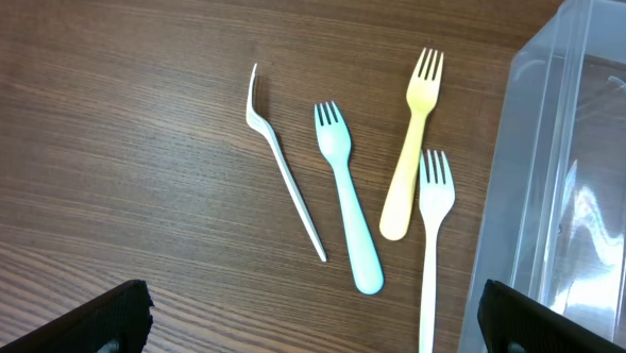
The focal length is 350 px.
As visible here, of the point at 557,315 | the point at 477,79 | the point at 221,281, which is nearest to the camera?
the point at 557,315

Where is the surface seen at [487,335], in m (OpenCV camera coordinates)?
(0.047, 0.043, 0.091)

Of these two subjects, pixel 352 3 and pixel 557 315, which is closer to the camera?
pixel 557 315

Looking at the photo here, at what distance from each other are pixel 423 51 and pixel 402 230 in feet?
0.506

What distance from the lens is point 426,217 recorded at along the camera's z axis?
0.265 m

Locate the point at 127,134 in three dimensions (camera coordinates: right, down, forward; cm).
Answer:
(-15.7, -3.5, 29.1)

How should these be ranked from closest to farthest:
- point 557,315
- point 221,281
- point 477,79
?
point 557,315
point 221,281
point 477,79

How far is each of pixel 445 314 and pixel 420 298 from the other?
0.022 meters

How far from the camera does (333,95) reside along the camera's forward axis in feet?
0.958

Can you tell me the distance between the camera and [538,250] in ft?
0.608

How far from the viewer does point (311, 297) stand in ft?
0.872

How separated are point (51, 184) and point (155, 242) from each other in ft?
0.337

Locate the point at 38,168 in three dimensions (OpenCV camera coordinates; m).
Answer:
(-0.229, -0.007, 0.288)

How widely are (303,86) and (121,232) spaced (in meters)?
0.190

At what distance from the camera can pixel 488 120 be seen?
285mm

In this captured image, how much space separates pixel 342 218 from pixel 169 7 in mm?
243

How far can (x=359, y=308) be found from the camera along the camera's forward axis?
0.264 m

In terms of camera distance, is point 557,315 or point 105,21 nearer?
point 557,315

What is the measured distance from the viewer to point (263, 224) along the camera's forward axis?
10.86 inches

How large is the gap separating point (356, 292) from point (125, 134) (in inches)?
9.05

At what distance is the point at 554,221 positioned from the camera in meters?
0.186

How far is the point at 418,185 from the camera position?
0.277 m

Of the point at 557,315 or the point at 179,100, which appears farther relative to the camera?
the point at 179,100
